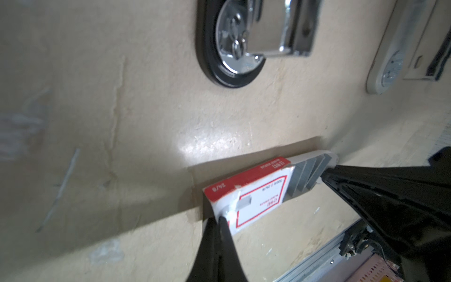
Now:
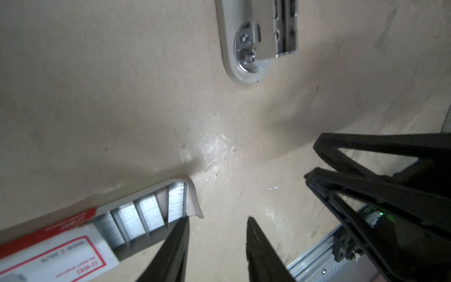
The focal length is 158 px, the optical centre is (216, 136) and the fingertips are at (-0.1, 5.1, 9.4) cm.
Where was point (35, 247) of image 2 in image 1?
[265, 177]
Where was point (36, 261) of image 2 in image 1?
[261, 189]
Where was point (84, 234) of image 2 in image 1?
[286, 174]
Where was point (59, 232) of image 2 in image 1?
[276, 169]
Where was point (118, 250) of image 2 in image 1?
[286, 193]
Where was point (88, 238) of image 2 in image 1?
[285, 178]
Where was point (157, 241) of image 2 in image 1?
[304, 193]
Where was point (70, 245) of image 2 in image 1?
[276, 181]
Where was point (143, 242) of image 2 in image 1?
[297, 191]
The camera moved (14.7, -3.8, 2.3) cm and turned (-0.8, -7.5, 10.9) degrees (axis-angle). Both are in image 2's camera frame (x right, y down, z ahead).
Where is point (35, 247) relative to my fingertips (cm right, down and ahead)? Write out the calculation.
Match in image 1: (265, 177)
Lens distortion: small
Corrected for the turn = (265, 177) rotated by (0.8, 7.5, -10.9) degrees = (296, 164)
Parallax in x = 296 − 35 = 261 px
Pixels from centre = 296 − 216 = 80 px
Depth = (focal length × move right − pixels from centre × move ahead) / parallax = (158 × 14.7 − 80 × 2.3) / 261 = (2322.6 − 184) / 261 = 2138.6 / 261 = 8.2 cm
Right of the camera ≈ -9.4 cm
Down from the camera ≈ 5.5 cm
From the fingertips = (right, down, depth) − fingertips = (-9.4, 5.5, 8.2) − (-0.1, 5.1, 9.4) = (-9.3, 0.4, -1.2) cm
Between the fingers? no
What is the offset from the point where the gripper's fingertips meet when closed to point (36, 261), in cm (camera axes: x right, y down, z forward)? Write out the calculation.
Match in image 1: (261, 189)
Lens distortion: small
Corrected for the turn = (261, 189) rotated by (0.8, 7.5, -10.9) degrees = (294, 177)
Parallax in x = 294 − 36 = 258 px
Pixels from centre = 294 − 216 = 78 px
Depth = (focal length × move right − pixels from centre × move ahead) / parallax = (158 × 14.7 − 78 × 2.3) / 258 = (2322.6 − 179.4) / 258 = 2143.2 / 258 = 8.3 cm
Right of the camera ≈ -9.4 cm
Down from the camera ≈ 6.2 cm
From the fingertips = (right, down, depth) − fingertips = (-9.4, 6.2, 8.3) − (-0.1, 5.1, 9.4) = (-9.3, 1.1, -1.1) cm
Between the fingers? no
